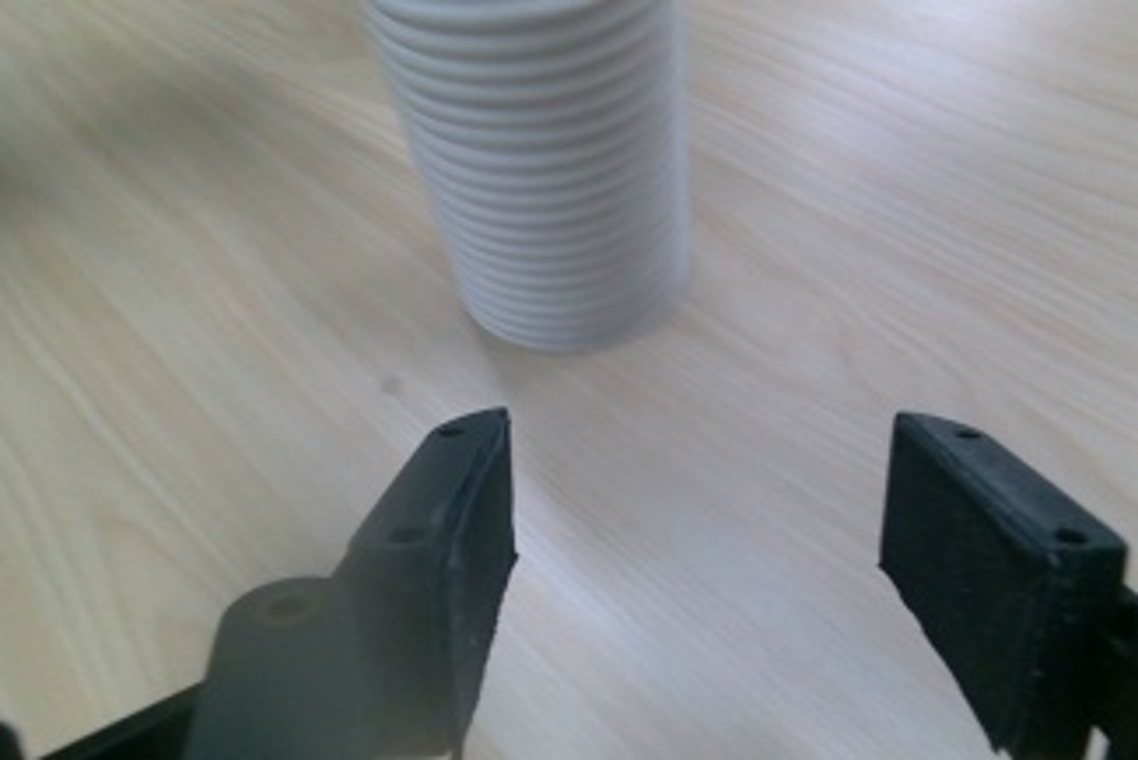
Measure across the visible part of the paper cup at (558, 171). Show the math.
True size ≈ 6.6 cm
Edges: (424, 177), (683, 167)
Apparent size = √((683 - 424)² + (177 - 167)²) = 259 px
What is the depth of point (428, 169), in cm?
19.0
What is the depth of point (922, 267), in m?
0.235
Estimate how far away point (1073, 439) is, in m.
0.196
